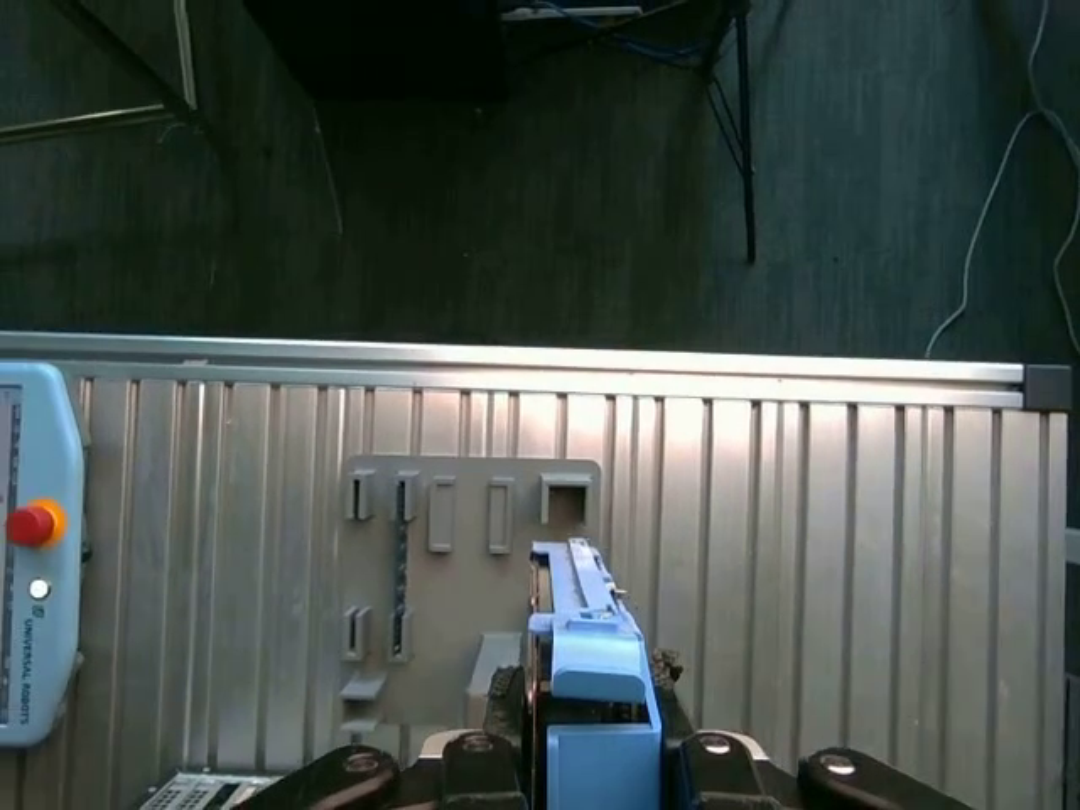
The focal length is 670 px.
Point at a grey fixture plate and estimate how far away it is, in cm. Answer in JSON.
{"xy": [473, 559], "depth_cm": 53.4}
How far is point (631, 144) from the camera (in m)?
1.368
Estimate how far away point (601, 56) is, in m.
1.376
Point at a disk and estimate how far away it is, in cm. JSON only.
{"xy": [589, 648], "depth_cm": 12.9}
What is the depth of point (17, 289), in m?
1.373
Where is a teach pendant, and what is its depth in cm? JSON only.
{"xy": [32, 559], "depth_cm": 50.4}
